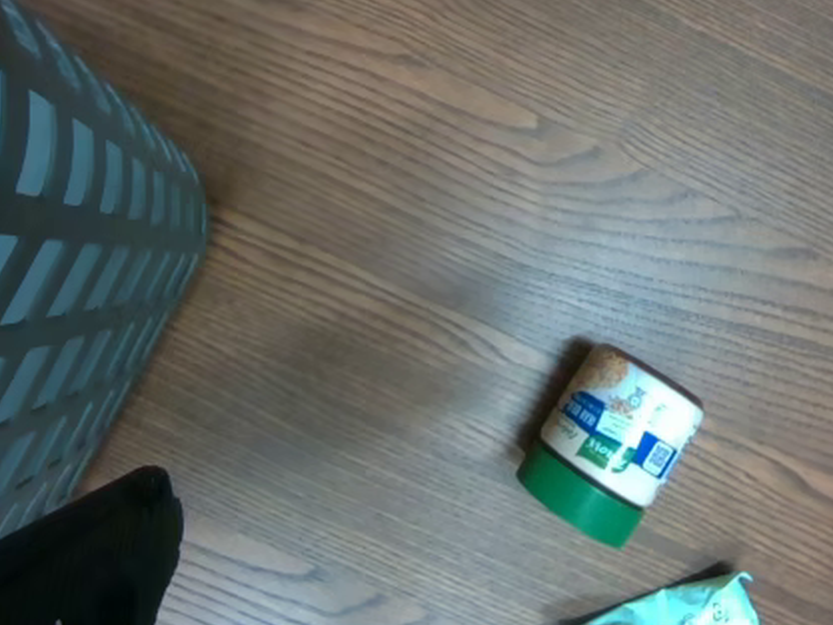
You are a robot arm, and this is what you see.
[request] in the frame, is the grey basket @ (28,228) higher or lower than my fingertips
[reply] Higher.
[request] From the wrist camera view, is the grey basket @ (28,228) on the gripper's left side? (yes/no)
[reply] Yes.
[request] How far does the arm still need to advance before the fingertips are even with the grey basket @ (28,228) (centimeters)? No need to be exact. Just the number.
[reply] 8
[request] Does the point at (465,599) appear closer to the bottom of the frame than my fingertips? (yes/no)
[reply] Yes.
